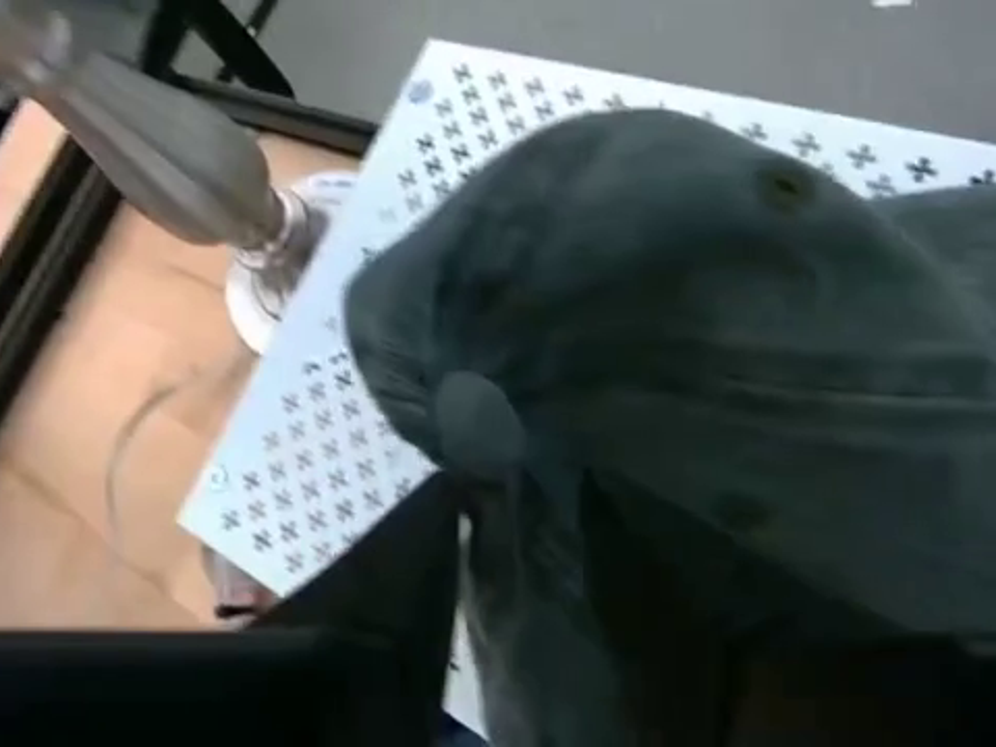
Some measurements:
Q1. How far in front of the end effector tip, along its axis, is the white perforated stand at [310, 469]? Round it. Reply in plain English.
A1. The approach depth from the fingertips to the white perforated stand at [310, 469] is about 11 cm.

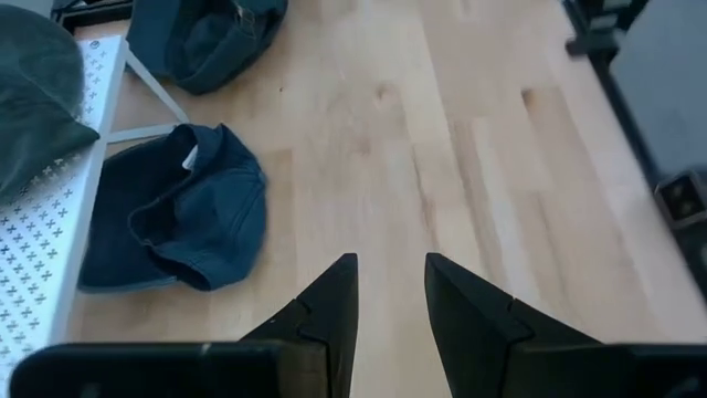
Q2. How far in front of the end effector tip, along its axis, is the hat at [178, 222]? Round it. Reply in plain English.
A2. The approach depth from the fingertips to the hat at [178, 222] is about 26 cm.

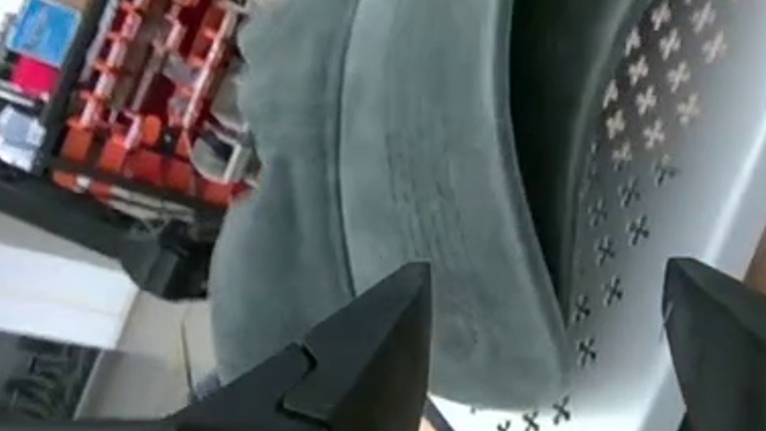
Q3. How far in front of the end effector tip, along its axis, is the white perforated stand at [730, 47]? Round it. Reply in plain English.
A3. The approach depth from the fingertips to the white perforated stand at [730, 47] is about 6 cm.

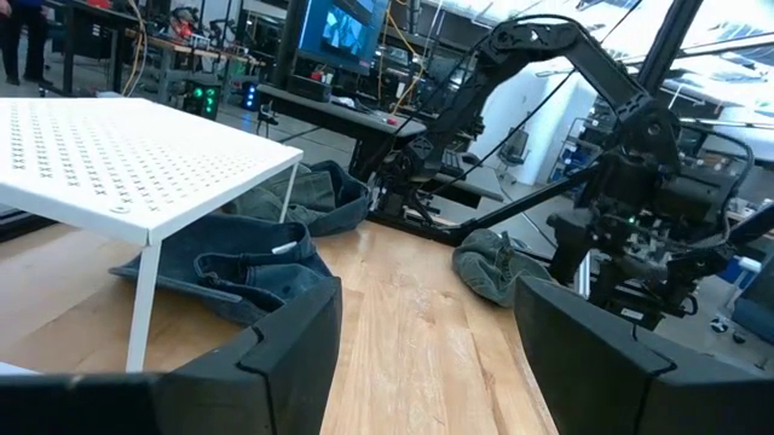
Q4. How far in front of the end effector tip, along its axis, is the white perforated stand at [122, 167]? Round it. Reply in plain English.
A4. The approach depth from the fingertips to the white perforated stand at [122, 167] is about 18 cm.

